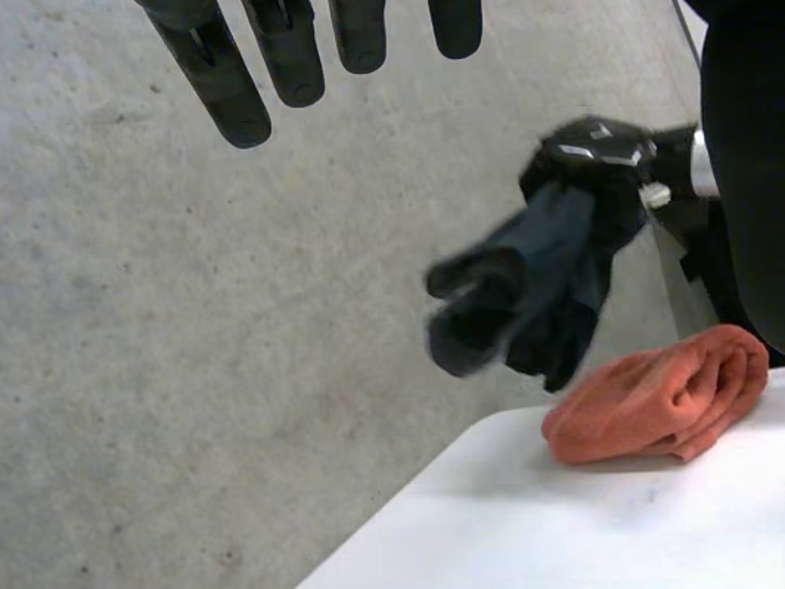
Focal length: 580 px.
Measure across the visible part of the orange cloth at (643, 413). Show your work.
Physical size ≈ 24.4 cm
Opposite edges: (549, 446), (767, 371)
Apparent size = √((767 − 549)² + (446 − 371)²) = 231 px
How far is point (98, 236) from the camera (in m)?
0.60
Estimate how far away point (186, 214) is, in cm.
67.5
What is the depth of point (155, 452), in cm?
58.9
